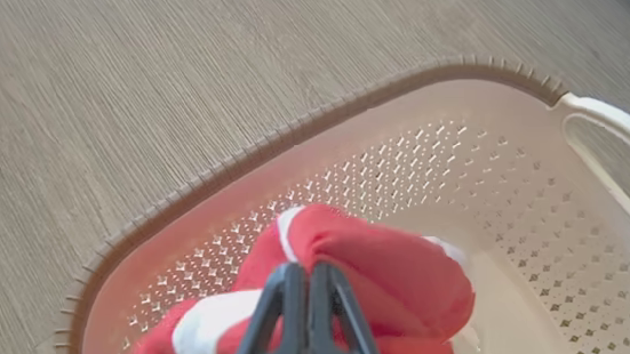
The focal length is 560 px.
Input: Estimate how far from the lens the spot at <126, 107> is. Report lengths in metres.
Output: Approximately 0.490 metres.
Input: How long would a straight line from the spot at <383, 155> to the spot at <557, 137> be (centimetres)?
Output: Approximately 10.0 centimetres.
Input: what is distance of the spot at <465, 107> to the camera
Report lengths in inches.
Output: Approximately 12.8 inches.
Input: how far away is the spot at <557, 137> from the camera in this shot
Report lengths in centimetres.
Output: Approximately 30.5 centimetres.
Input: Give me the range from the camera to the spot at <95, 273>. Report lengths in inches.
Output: Approximately 10.4 inches.
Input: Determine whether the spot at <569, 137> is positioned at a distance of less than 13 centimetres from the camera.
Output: No.
